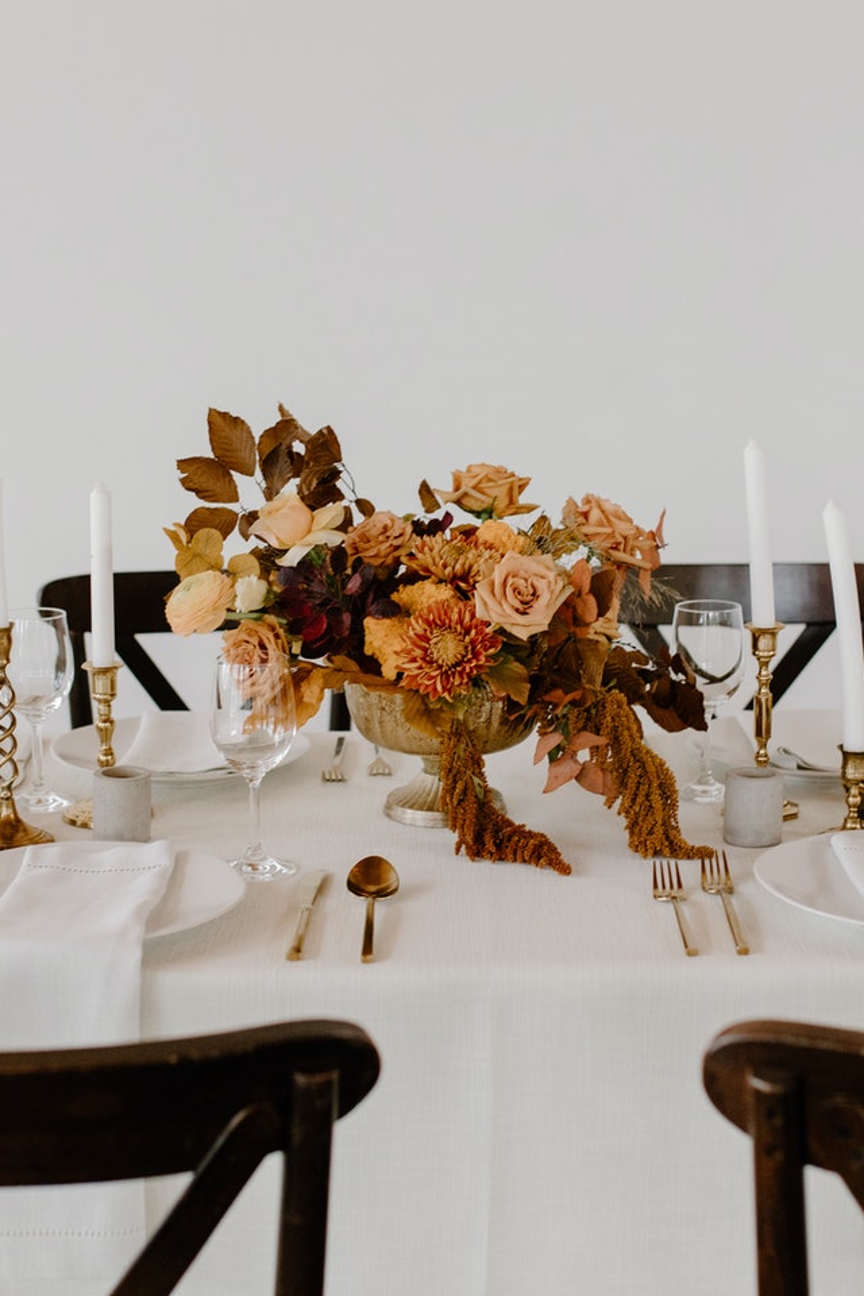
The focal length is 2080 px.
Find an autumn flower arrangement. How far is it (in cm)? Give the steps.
Location: (442, 617)
Endpoints: (178, 467), (701, 848)
Size in pixels = sqrt((701 - 178)**2 + (848 - 467)**2) = 647 px
Real size ~ 62.2 cm
Depth = focal length * real size / size in pixels = 2080 * 62.2 / 647 = 200.0 cm
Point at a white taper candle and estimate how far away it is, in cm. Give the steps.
Location: (759, 537)
Endpoints: (752, 442), (764, 628)
Size in pixels = sqrt((764 - 752)**2 + (628 - 442)**2) = 186 px
Real size ~ 19.2 cm
Depth = focal length * real size / size in pixels = 2080 * 19.2 / 186 = 214.7 cm
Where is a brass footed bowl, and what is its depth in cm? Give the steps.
Location: (428, 748)
Endpoints: (359, 732), (525, 737)
Size in pixels = sqrt((525 - 359)**2 + (737 - 732)**2) = 166 px
Real size ~ 16.5 cm
Depth = focal length * real size / size in pixels = 2080 * 16.5 / 166 = 206.7 cm
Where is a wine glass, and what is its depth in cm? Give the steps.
Location: (254, 740)
Endpoints: (251, 662), (259, 880)
Size in pixels = sqrt((259 - 251)**2 + (880 - 662)**2) = 218 px
Real size ~ 20.1 cm
Depth = focal length * real size / size in pixels = 2080 * 20.1 / 218 = 191.8 cm
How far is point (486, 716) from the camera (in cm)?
202.0
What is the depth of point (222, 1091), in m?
1.31
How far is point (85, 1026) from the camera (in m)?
1.72
